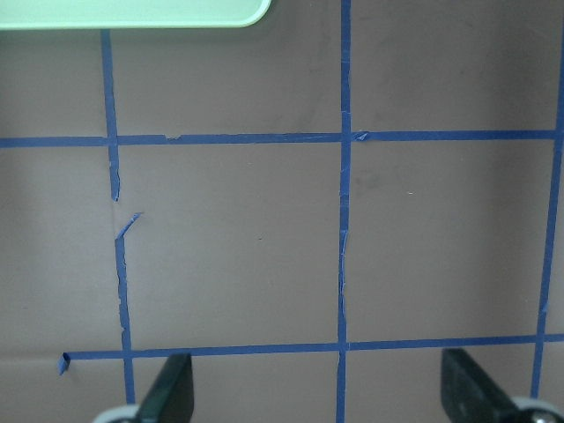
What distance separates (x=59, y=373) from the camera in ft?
1.522

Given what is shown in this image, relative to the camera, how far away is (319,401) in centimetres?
48.8

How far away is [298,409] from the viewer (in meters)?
0.488

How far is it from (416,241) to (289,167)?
0.166 metres

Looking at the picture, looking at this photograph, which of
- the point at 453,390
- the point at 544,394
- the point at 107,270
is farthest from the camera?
the point at 544,394

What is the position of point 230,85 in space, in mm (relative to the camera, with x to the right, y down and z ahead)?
(-54, -132, 422)

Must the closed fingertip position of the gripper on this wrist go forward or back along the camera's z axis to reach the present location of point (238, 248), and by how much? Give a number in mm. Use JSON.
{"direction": "forward", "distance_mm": 291}

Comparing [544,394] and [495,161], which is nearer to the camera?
[495,161]

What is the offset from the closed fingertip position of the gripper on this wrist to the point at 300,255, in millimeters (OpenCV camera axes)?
(7, -11, 296)

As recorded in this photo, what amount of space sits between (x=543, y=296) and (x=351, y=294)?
229 mm

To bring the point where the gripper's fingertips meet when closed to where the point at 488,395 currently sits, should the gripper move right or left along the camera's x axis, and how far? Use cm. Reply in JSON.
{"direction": "right", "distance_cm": 4.5}

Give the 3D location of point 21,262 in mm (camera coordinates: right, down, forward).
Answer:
(-283, 53, 441)

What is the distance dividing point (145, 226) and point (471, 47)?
0.394 m

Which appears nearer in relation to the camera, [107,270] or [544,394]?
[107,270]

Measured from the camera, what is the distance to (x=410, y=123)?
1.438 ft

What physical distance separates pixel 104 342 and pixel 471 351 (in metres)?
0.427

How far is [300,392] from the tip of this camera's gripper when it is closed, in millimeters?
359

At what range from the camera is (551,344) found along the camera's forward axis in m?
0.491

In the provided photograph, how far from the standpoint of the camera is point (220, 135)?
430 mm

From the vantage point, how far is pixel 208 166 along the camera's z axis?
43.5cm

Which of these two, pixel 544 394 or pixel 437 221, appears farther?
pixel 544 394

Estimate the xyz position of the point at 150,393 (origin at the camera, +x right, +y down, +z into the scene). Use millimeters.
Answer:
(-39, 53, 119)

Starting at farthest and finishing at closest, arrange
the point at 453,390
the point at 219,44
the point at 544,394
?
the point at 544,394 → the point at 219,44 → the point at 453,390

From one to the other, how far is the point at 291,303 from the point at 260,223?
99 mm

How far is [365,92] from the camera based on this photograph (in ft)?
1.412

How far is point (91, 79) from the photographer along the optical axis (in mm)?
414

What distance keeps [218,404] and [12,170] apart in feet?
1.129
